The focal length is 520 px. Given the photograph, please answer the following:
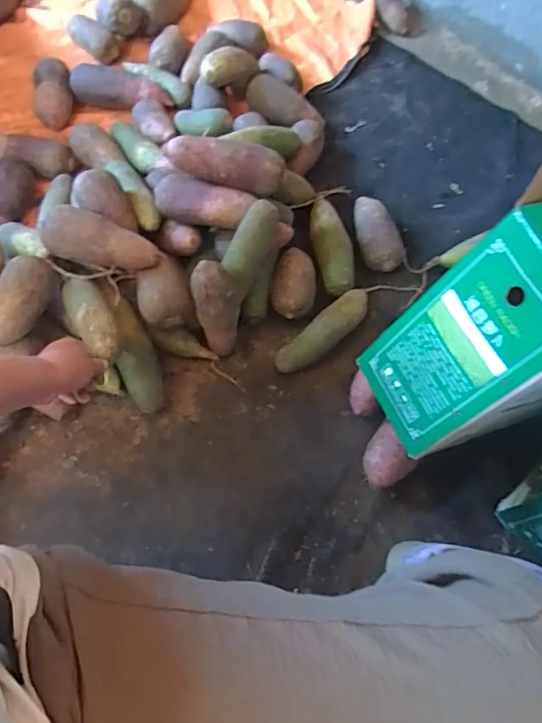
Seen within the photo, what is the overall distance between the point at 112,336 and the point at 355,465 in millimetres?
381

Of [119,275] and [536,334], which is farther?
[119,275]

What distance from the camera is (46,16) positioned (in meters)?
1.135

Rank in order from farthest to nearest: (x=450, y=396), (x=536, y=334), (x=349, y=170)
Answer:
(x=349, y=170) > (x=450, y=396) > (x=536, y=334)

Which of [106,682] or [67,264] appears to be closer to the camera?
[106,682]

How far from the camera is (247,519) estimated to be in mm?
721

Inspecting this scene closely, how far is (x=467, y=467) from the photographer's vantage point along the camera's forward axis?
30.30 inches

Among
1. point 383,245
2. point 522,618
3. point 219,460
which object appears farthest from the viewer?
point 383,245

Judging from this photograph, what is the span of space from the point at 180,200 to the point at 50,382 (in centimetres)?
37.2

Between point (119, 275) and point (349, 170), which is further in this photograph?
point (349, 170)

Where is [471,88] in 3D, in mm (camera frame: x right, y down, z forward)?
(432, -589, 1116)

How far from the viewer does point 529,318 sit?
1.537 ft

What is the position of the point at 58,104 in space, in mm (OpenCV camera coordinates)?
(-401, -484, 977)

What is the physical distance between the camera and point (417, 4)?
3.730 ft

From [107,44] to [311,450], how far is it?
930 millimetres

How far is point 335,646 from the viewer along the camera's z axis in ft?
0.907

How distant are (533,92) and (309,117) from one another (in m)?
0.479

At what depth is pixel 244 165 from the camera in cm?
75.3

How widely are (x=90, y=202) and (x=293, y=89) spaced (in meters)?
0.483

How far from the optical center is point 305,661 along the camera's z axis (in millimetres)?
277

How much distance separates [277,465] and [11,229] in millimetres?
546

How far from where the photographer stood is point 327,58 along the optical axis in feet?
3.757

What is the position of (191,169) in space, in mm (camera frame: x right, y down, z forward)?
(-118, -285, 769)
